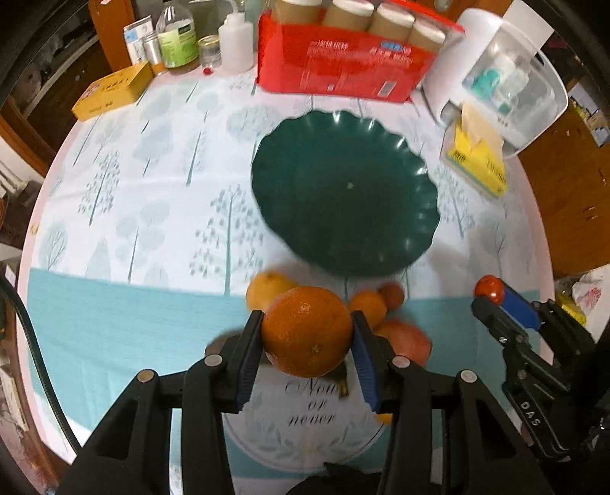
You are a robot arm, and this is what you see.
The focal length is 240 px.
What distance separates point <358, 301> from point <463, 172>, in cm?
About 30.9 cm
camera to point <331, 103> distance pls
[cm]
About 33.0 cm
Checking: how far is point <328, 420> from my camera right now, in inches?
About 8.5 in
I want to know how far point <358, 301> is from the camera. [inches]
About 8.7 in
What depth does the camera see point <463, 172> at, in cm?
About 31.7 cm
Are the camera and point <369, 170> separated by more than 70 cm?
No
